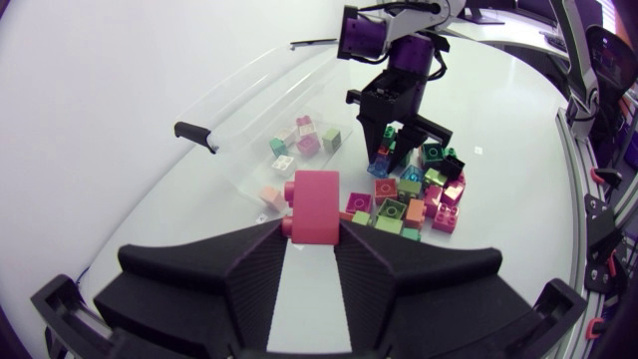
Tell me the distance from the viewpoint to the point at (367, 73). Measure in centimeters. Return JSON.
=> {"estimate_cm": 62.1}
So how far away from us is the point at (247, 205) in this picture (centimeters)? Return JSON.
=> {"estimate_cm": 38.2}
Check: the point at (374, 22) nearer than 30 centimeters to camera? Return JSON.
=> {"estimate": true}
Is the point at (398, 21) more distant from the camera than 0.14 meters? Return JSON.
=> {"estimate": true}
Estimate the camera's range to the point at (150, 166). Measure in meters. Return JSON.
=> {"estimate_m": 0.507}
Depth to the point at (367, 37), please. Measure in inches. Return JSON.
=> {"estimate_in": 8.9}
